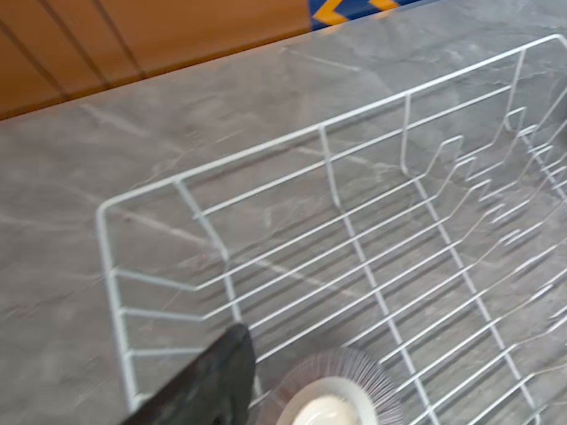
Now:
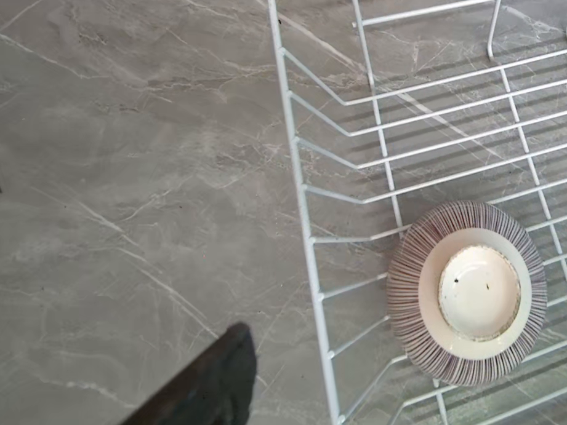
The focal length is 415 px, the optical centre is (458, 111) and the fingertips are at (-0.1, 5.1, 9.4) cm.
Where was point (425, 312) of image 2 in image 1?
out of view
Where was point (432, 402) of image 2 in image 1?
out of view
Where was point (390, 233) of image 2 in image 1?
[252, 405]
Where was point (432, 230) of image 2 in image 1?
[283, 394]
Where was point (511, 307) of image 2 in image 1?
out of view
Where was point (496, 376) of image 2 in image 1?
out of view
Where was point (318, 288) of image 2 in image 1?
out of view
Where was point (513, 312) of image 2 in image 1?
out of view
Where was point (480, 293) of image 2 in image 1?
out of view
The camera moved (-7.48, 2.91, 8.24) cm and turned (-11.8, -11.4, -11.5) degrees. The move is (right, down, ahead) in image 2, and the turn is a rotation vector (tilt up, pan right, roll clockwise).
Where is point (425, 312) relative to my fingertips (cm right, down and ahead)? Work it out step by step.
In image 1: out of view, so can't triangulate
Estimated depth ~ 24.4 cm
Right of the camera ~ -1.9 cm
Down from the camera ~ 11.0 cm
From the fingertips = (right, down, depth) - fingertips = (-1.9, 11.0, 24.4) - (-0.1, 5.1, 9.4) = (-1.8, 5.9, 15.0) cm
Between the fingers? no
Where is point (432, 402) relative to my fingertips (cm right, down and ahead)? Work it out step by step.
In image 1: out of view, so can't triangulate
Estimated depth ~ 29.2 cm
Right of the camera ~ -1.8 cm
Down from the camera ~ 19.2 cm
From the fingertips = (right, down, depth) - fingertips = (-1.8, 19.2, 29.2) - (-0.1, 5.1, 9.4) = (-1.7, 14.1, 19.8) cm
Between the fingers? no
